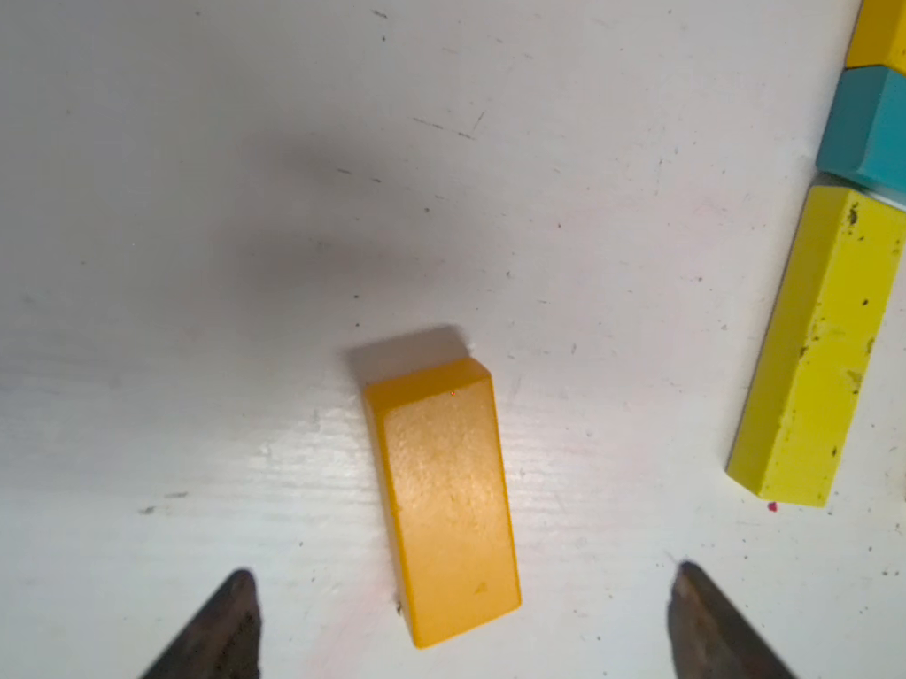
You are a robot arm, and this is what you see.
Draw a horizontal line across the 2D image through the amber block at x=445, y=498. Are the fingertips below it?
yes
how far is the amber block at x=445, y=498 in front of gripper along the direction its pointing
0.039 m
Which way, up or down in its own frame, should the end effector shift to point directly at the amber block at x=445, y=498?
down
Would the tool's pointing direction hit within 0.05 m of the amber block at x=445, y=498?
yes
